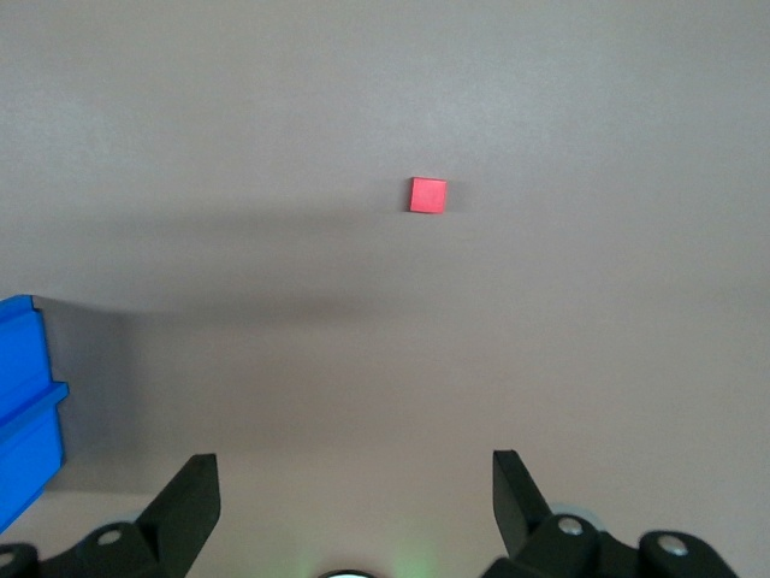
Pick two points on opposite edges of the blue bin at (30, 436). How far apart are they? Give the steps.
Physical span ≈ 23.4 cm
Edges: (34, 308), (34, 500)
Span in pixels = 500 − 308 = 192 px
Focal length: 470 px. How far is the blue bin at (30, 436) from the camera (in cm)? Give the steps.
Depth = focal length × physical span / span in pixels = 470 × 23.4 / 192 = 57.3 cm
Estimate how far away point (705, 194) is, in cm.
53.1
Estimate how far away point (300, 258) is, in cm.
55.0
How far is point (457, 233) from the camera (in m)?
0.543
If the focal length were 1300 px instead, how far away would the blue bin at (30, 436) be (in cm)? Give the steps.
Depth = focal length × physical span / span in pixels = 1300 × 23.4 / 192 = 158.4 cm
